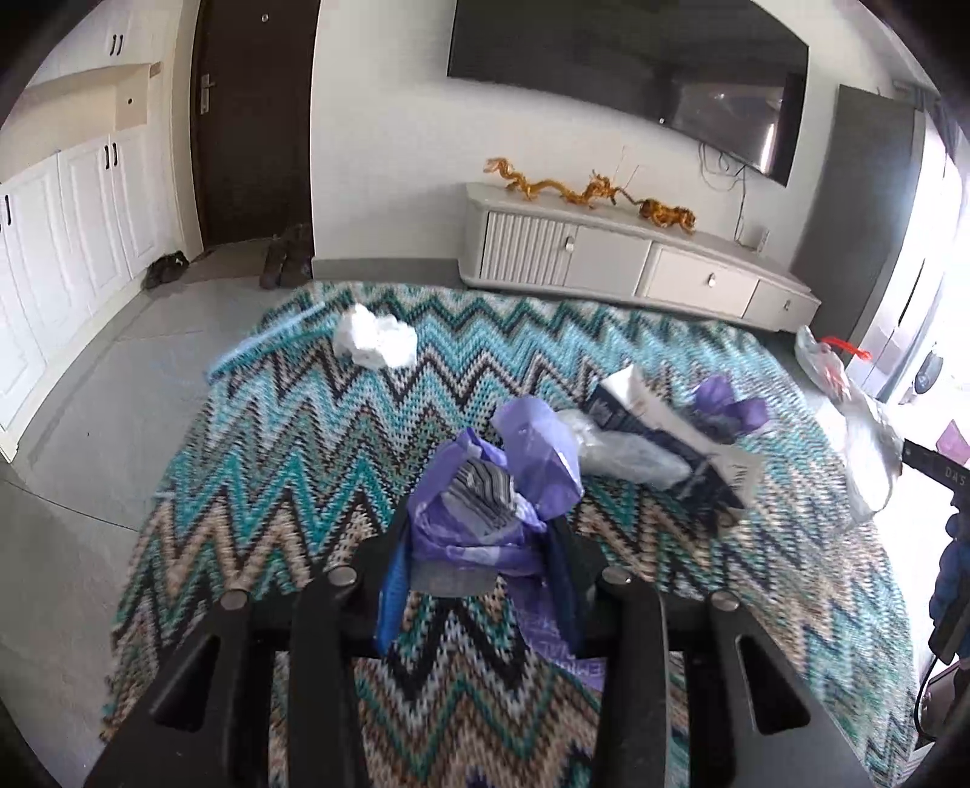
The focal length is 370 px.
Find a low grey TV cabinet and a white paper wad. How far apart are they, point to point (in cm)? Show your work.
Low grey TV cabinet: at (607, 255), depth ~ 113.8 cm
White paper wad: at (376, 343), depth ~ 24.9 cm
Difference across the image ~ 69.3 cm
Depth difference = 113.8 - 24.9 = 88.9 cm
Total distance = sqrt(difference across the image**2 + depth difference**2) = sqrt(69.3**2 + 88.9**2) = 112.7 cm
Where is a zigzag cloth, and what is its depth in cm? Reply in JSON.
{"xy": [273, 455], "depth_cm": 19.7}
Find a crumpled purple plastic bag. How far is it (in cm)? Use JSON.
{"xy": [534, 449], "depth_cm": 10.4}
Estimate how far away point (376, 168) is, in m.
1.102
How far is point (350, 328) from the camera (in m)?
0.247
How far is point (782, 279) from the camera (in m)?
1.213
